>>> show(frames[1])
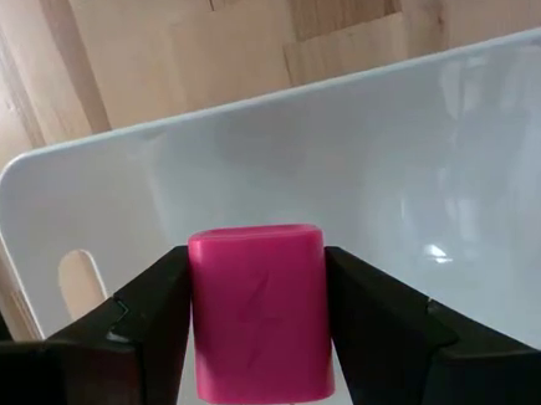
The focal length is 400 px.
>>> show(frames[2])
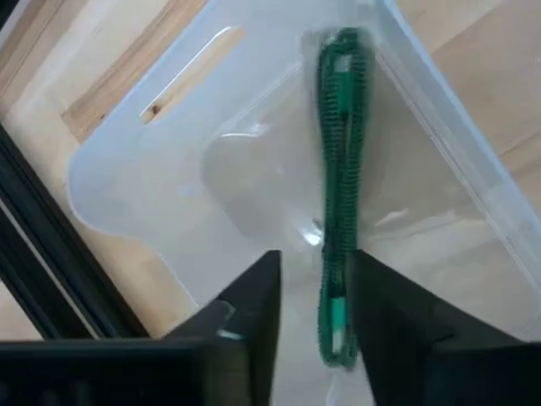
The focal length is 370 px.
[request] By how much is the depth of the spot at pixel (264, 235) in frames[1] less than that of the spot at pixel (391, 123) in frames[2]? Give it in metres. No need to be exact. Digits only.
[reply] 0.09
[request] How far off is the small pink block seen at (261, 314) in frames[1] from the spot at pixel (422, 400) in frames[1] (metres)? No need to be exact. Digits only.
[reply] 0.04
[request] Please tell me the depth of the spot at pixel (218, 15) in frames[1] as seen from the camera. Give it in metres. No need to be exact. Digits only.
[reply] 0.16
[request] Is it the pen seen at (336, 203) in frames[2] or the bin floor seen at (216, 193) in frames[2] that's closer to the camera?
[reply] pen
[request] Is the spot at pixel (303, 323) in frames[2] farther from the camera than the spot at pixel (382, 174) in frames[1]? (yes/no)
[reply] yes
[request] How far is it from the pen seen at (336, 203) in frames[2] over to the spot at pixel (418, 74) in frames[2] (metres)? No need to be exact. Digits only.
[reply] 0.07
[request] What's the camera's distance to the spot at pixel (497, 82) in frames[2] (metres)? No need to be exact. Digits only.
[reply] 0.16
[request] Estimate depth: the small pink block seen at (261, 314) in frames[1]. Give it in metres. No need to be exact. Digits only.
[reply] 0.09
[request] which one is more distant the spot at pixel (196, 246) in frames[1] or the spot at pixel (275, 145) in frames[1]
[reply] spot at pixel (275, 145) in frames[1]
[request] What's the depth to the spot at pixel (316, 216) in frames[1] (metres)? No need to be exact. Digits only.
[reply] 0.17
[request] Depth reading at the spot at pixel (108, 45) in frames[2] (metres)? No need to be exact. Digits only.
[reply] 0.23
